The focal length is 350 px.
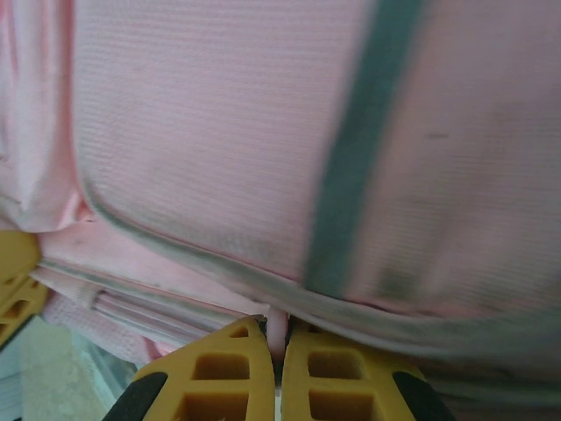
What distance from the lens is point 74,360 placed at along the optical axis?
1.154ft

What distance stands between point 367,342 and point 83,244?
110 millimetres

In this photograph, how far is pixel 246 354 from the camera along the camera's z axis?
0.07 m

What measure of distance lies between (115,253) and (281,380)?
0.08m

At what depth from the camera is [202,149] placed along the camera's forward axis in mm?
77

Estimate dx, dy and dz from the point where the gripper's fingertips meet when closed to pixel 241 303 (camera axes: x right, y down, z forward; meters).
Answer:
(-0.011, -0.008, 0.001)

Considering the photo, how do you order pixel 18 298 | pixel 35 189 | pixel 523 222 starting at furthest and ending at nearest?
pixel 18 298, pixel 35 189, pixel 523 222

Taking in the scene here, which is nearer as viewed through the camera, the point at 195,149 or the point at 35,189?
the point at 195,149

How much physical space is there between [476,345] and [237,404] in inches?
1.69

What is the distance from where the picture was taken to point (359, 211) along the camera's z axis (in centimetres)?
6.4

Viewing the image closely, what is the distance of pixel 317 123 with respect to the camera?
0.06 metres

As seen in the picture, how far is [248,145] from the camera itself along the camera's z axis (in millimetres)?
72

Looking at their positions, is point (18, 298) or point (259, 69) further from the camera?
point (18, 298)

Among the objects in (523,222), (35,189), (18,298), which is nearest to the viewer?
(523,222)

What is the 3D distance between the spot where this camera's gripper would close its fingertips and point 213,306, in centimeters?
2.2

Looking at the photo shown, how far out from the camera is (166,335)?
0.11 meters

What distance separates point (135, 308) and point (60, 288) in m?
0.05

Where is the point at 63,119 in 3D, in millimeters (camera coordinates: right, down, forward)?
(-67, -28, 107)

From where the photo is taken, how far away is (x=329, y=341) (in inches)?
2.92

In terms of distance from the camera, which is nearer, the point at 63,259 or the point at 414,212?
the point at 414,212

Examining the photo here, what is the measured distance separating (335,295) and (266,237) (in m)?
0.02

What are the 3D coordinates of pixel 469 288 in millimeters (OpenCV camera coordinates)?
(33, 14, 59)

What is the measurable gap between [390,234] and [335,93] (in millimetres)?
27

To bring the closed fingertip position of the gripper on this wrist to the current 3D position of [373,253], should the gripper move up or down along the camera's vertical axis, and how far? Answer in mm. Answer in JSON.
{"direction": "up", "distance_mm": 25}

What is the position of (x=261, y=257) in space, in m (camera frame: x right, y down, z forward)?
(-0.004, 0.011, 0.077)

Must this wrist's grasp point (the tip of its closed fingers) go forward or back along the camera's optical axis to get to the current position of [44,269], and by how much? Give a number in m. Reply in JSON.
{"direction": "forward", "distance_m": 0.055}

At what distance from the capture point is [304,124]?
0.07 m
